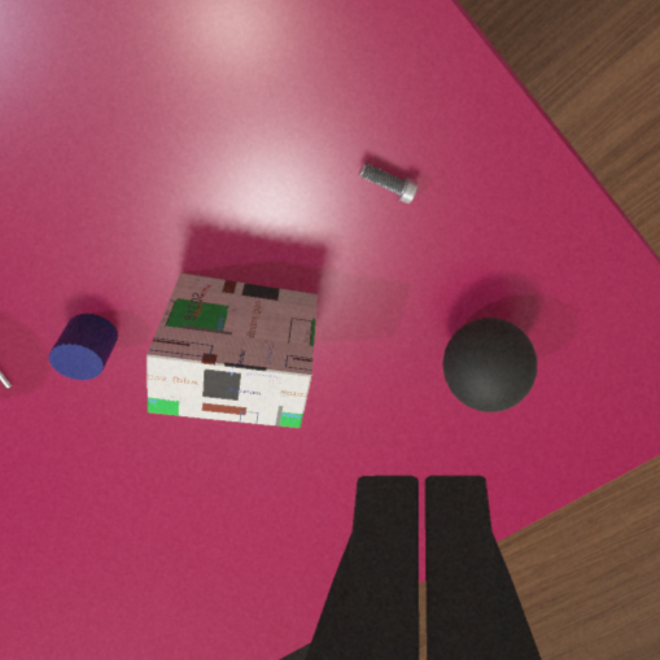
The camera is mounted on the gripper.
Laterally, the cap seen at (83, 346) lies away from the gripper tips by 0.182 m left.
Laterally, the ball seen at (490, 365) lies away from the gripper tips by 0.040 m right.
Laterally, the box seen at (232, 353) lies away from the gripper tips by 0.091 m left.
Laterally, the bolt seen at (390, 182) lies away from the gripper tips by 0.014 m left.
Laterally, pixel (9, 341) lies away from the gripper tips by 0.241 m left.
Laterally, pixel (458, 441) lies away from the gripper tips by 0.031 m right.
